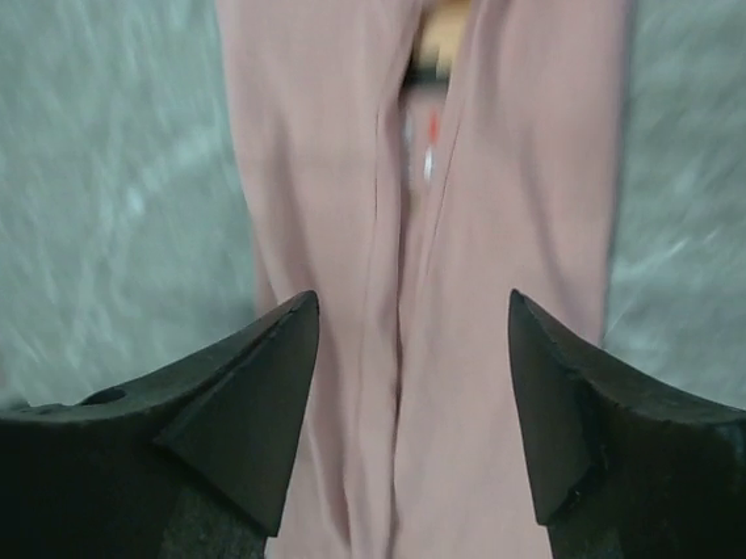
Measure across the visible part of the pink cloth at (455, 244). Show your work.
Real size ~ 21.8 cm
Opposite edges: (256, 244), (608, 244)
Size in pixels = 608 - 256 = 352 px
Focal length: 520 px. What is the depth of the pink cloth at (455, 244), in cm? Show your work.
Depth = focal length * real size / size in pixels = 520 * 21.8 / 352 = 32.2 cm
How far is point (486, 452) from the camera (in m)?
0.315
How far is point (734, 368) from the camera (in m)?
0.261
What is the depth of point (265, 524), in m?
0.102
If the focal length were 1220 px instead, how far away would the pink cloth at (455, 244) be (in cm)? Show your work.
Depth = focal length * real size / size in pixels = 1220 * 21.8 / 352 = 75.6 cm
